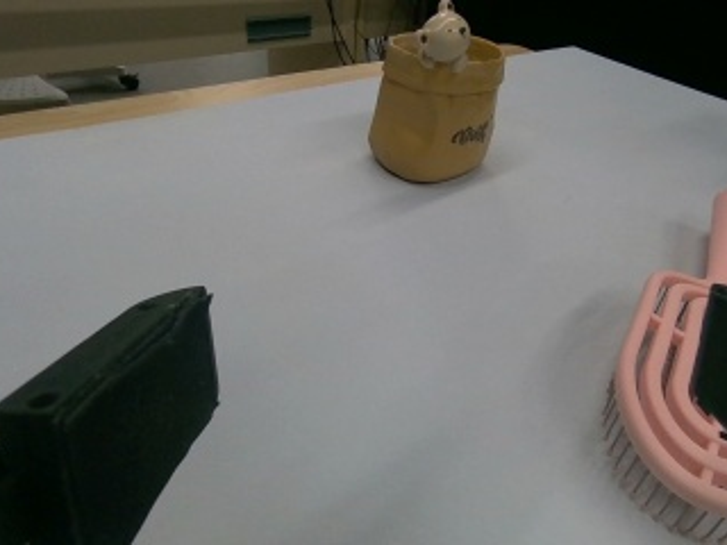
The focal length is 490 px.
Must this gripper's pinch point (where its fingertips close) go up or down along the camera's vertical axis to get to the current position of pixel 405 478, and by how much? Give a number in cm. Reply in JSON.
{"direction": "down", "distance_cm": 6.2}

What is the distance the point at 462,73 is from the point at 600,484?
0.22 m

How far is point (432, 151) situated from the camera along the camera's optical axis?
0.996ft

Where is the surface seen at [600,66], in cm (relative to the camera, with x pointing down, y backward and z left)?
(-25.7, -59.0, -29.7)

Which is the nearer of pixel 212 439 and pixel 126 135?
pixel 212 439

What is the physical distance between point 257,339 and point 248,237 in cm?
7.5

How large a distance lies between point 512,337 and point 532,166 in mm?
184

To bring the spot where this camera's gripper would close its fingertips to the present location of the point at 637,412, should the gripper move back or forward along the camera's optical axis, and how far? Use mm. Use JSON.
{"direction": "forward", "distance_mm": 44}

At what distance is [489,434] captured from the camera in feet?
0.58

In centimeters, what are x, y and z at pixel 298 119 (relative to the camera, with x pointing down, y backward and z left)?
(-12.2, -39.5, 5.0)

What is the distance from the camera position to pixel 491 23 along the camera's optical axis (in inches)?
55.43

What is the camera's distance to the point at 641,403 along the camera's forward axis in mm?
160

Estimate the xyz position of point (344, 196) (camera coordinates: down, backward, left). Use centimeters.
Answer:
(-4.7, -30.5, 1.1)

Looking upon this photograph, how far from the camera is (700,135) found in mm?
435

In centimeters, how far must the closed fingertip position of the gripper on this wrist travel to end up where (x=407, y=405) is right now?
8.7

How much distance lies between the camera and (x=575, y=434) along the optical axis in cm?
18.0

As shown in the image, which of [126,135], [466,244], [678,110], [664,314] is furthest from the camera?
[678,110]

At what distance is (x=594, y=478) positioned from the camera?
16.7 centimetres

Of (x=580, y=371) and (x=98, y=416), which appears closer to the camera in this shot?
(x=98, y=416)

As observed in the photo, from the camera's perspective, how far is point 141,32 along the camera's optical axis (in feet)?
4.25

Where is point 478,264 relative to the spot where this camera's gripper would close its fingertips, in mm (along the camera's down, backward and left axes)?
(-11, -148, -42)

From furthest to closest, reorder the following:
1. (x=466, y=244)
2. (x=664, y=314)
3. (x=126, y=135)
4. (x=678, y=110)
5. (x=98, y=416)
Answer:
(x=678, y=110), (x=126, y=135), (x=466, y=244), (x=664, y=314), (x=98, y=416)

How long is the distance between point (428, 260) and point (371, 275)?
0.03 meters

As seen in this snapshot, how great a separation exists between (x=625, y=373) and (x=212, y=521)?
14.3 cm

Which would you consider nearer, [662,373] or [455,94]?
[662,373]

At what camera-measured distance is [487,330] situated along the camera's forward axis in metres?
0.22

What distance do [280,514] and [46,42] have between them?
55.07 inches
